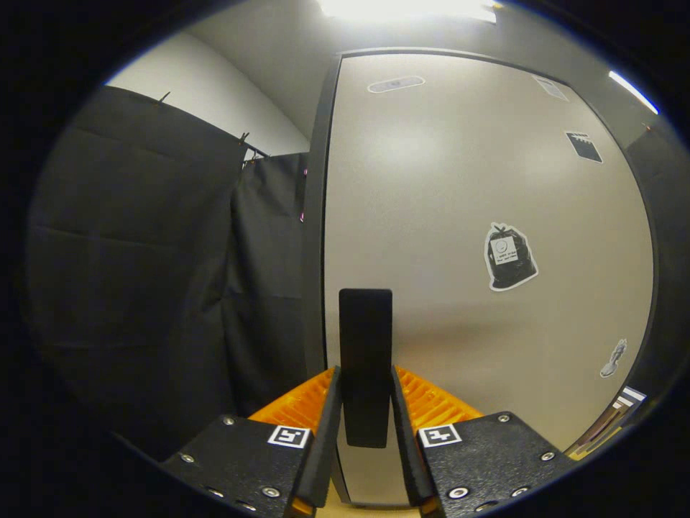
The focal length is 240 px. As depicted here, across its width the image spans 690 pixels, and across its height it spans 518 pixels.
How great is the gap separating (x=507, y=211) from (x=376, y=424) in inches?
7.85

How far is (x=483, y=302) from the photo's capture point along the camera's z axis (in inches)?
5.41

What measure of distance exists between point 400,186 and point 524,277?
121mm

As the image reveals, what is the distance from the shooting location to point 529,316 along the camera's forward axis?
125 millimetres

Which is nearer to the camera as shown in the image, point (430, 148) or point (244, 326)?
point (430, 148)

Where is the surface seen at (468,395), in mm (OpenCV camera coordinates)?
(94, 121, 131)

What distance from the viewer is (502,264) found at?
136mm

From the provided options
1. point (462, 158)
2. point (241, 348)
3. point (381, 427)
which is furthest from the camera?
point (241, 348)

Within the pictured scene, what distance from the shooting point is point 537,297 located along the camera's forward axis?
4.89 inches

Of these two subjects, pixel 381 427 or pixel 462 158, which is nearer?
pixel 381 427

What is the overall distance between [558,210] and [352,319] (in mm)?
188

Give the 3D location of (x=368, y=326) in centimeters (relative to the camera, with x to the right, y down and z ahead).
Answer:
(1.3, 4.4, 12.7)

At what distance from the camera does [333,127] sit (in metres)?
0.18

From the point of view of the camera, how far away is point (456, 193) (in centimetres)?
14.9

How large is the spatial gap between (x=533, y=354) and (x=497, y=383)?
3.9 cm

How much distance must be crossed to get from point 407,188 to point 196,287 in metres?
1.00

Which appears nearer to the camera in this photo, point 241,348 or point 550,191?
point 550,191

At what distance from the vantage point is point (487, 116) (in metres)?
0.14

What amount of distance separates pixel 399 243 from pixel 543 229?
11.8 centimetres

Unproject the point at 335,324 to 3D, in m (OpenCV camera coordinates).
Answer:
(-0.008, 0.055, 0.165)

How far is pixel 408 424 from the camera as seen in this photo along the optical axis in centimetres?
7.4

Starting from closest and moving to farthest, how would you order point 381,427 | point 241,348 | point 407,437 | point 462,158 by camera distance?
1. point 407,437
2. point 381,427
3. point 462,158
4. point 241,348

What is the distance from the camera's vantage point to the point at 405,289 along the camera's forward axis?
154 mm
